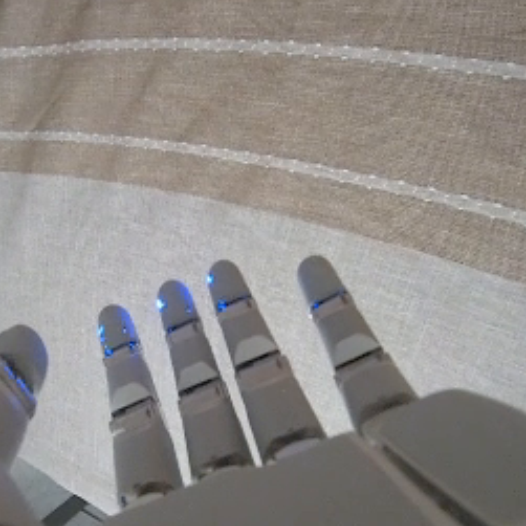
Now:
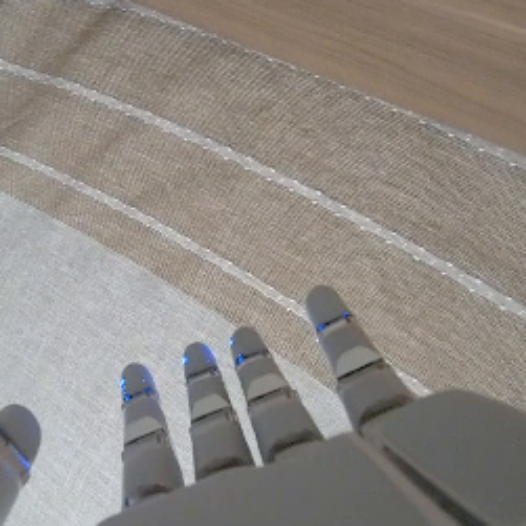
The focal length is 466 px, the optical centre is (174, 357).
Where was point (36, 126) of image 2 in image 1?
[72, 99]
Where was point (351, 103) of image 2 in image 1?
out of view
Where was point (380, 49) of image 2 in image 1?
out of view
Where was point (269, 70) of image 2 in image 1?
out of view
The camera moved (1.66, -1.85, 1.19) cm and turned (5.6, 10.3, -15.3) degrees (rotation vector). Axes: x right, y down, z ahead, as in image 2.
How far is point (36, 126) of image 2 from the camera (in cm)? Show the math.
Match in image 1: (72, 99)
Lens distortion: small, but non-square pixels can throw off triangulation
Depth: about 67.3 cm
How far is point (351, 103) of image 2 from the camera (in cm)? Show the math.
Match in image 1: out of view, so can't triangulate
Depth: about 49.9 cm
